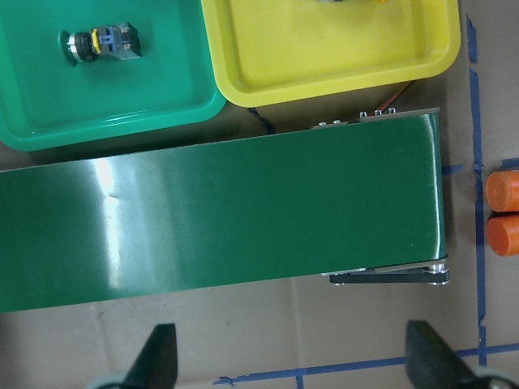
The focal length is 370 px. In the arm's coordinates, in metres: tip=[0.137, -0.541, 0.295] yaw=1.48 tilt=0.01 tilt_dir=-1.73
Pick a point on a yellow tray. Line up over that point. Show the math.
Yellow tray: at (280, 50)
Where the gripper would land: (276, 231)
Offset right in the picture ≈ 0.008 m
Offset up in the picture ≈ 0.195 m
Picture right, in the arm's axes = (cos(yaw), sin(yaw)) = (cos(1.48), sin(1.48)) = (0.091, 0.996)
Picture up, in the arm's axes = (-sin(yaw), cos(yaw)) = (-0.996, 0.091)
Move = offset right * picture right + offset up * picture up = 0.008 * (0.091, 0.996) + 0.195 * (-0.996, 0.091) = (-0.193, 0.026) m
Target = tip + move = (0.137, -0.541) + (-0.193, 0.026) = (-0.056, -0.515) m
Distance to move = sqrt((-0.193)^2 + 0.026^2) = 0.195 m
Lined up before the move (within 0.02 m)? 0.195 >= 0.02, so no
